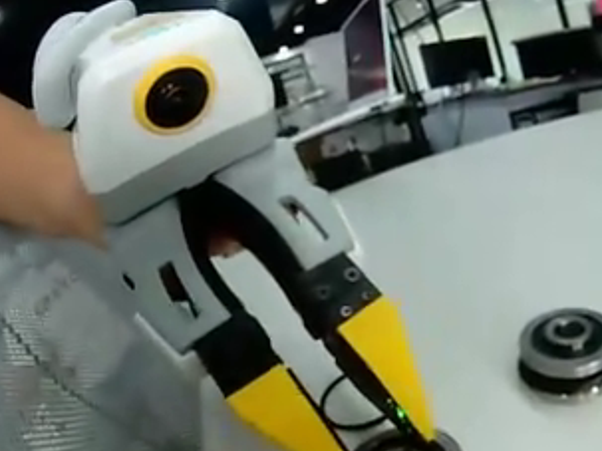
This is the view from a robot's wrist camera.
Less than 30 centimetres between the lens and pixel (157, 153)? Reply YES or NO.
YES
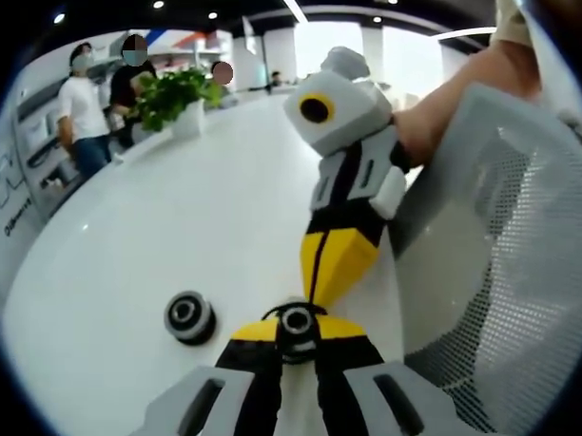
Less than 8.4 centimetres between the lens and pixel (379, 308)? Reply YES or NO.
NO
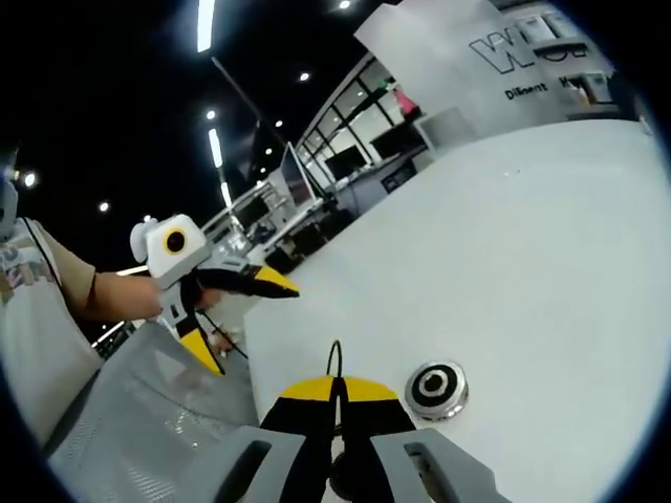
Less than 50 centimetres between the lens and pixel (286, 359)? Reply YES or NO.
YES
